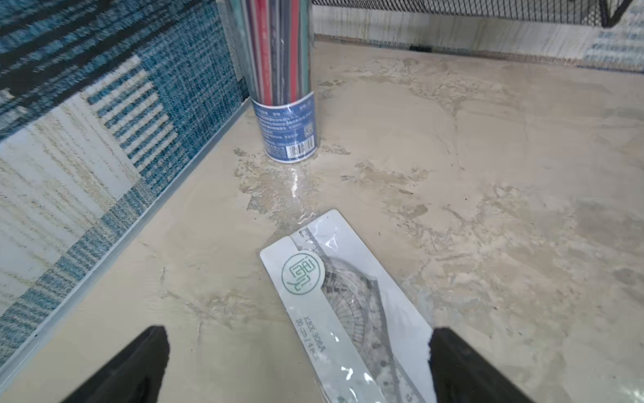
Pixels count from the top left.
Measured from the camera, the spot at 20,243 is 0.227m away.
The camera sees the spot at 65,149 at a depth of 0.238m.
The estimated depth of the spot at 555,196 from the camera is 0.252m.
The spot at 79,257 has a depth from the camera of 0.274m.
